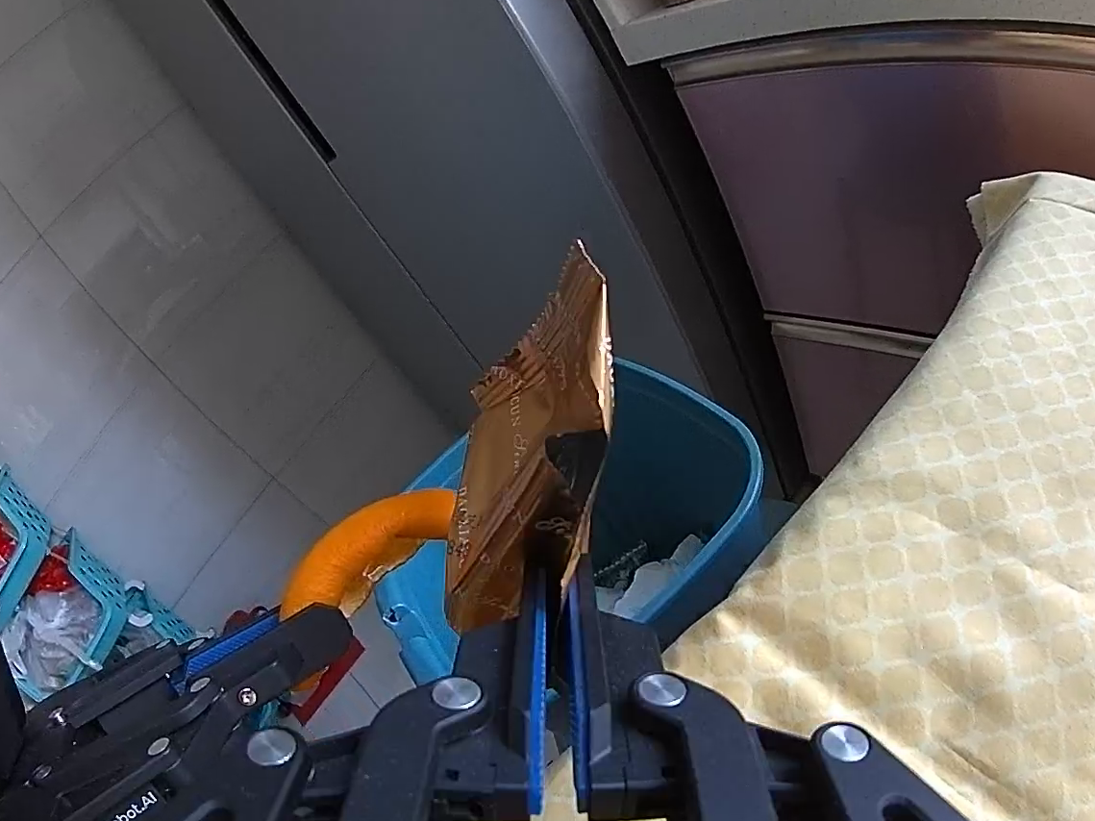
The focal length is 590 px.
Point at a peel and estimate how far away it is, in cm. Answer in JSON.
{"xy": [361, 538], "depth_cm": 17.3}
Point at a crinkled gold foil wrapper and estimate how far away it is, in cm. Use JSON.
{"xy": [535, 461], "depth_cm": 11.5}
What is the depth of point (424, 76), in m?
0.528
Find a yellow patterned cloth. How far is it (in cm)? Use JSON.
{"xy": [1027, 538], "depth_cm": 12.0}
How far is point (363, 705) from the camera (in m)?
1.150
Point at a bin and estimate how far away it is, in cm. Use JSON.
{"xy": [700, 481], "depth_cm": 33.3}
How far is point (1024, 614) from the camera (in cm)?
10.9
